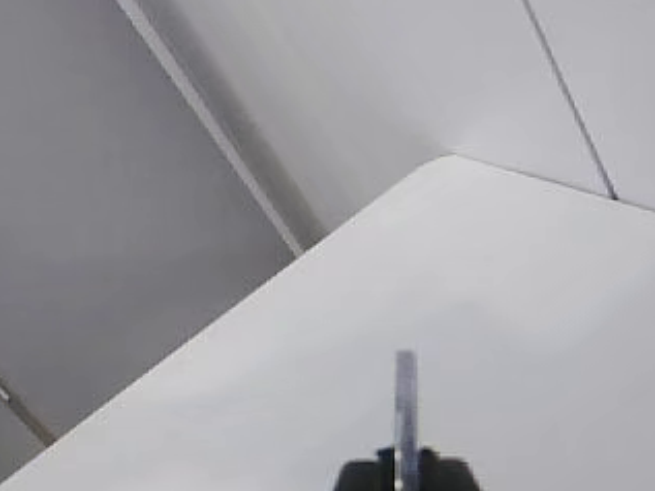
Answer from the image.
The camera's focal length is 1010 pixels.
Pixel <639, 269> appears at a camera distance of 19.5 inches.
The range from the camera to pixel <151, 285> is 50.8 inches.
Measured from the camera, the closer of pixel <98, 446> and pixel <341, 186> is pixel <98, 446>.
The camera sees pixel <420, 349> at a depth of 21.3 inches.
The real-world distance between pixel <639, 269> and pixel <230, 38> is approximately 25.4 inches.
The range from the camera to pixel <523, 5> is 20.9 inches.
